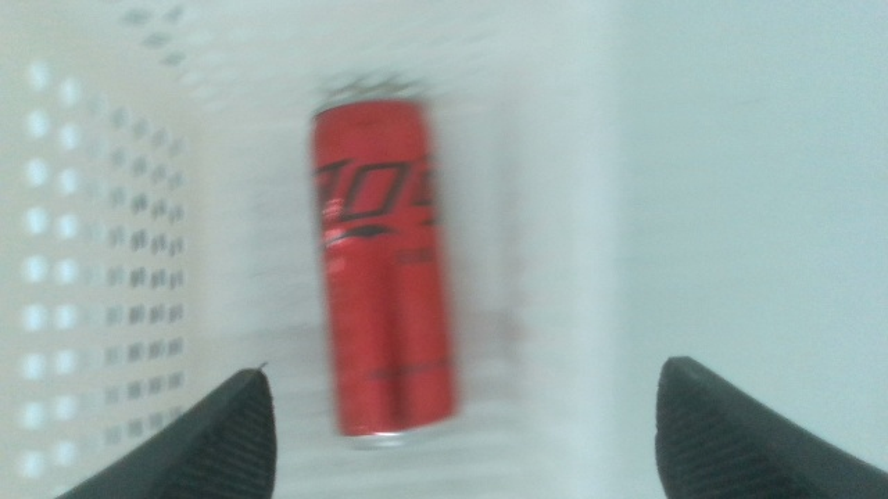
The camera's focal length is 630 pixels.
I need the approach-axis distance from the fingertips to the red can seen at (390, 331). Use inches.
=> 4.4 in
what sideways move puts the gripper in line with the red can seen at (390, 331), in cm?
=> left by 2.5 cm
